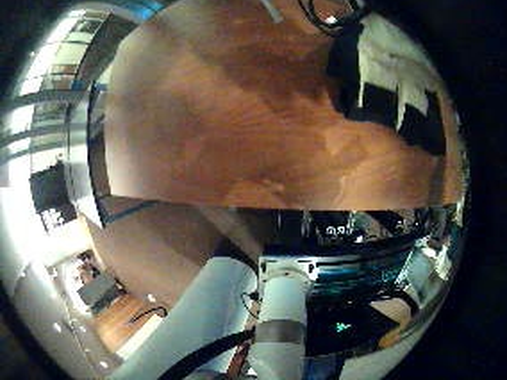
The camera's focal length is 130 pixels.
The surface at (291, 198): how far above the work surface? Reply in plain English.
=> Its height is 0mm.
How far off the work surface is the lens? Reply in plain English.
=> It's 190mm up.
